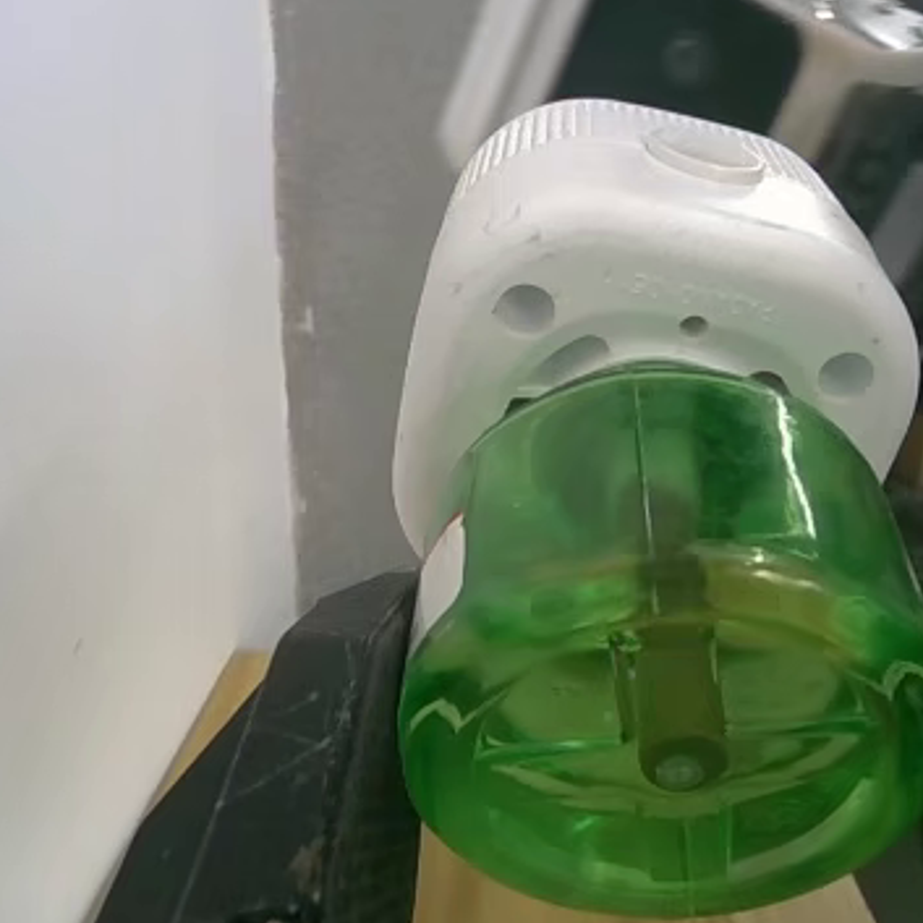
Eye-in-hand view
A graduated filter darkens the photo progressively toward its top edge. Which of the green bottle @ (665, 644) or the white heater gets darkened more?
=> The white heater
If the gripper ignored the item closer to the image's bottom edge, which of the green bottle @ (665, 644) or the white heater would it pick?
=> The white heater
